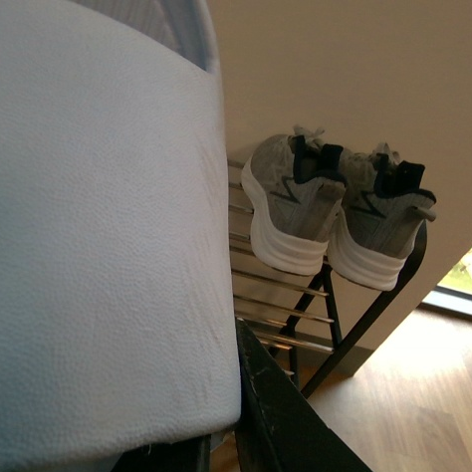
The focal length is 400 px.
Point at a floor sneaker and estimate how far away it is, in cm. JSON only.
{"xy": [293, 183], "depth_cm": 36.7}
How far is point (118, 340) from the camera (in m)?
0.059
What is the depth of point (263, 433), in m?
0.063
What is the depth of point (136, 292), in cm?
6.2
